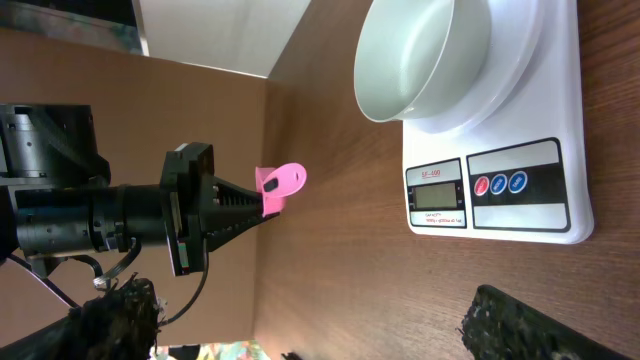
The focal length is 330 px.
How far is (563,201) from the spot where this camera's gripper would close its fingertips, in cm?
16.9

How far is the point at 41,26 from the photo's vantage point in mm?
888

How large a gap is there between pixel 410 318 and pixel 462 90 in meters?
0.223

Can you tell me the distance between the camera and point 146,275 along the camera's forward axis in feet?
2.801

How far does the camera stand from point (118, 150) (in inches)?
34.47

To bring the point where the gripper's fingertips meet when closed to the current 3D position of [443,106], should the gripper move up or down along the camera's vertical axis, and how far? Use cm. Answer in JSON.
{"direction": "up", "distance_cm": 8.7}

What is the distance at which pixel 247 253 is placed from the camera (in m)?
0.958

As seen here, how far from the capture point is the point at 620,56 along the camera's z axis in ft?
0.595

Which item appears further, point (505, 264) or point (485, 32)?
point (505, 264)

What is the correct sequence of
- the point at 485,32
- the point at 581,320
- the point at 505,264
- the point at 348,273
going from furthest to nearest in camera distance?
the point at 348,273 → the point at 505,264 → the point at 485,32 → the point at 581,320

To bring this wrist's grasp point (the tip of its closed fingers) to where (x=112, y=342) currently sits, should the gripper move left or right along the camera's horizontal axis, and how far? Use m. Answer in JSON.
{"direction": "left", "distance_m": 0.050}

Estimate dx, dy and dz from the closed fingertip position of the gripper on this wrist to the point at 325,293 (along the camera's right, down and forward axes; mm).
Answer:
(13, 142, 411)

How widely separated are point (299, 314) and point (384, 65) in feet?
1.571

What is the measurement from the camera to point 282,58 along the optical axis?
2.945 ft

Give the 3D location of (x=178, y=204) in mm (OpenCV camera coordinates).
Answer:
(-113, 20, 264)

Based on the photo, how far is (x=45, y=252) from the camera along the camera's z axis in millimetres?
253

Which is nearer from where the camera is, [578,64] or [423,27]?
[578,64]

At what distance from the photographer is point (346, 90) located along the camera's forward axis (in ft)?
1.655

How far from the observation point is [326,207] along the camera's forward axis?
1.760ft

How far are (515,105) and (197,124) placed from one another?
90.0 cm

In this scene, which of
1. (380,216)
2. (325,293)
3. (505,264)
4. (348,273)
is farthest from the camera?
(325,293)

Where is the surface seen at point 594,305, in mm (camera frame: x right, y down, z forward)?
(156, 71, 181)

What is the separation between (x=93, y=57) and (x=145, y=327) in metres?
1.057

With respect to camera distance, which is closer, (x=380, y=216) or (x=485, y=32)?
(x=485, y=32)

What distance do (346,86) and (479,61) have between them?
1.007 ft

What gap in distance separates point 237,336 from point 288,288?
1.190 ft

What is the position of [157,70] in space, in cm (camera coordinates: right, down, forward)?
(-46.8, -32.0, 94.6)
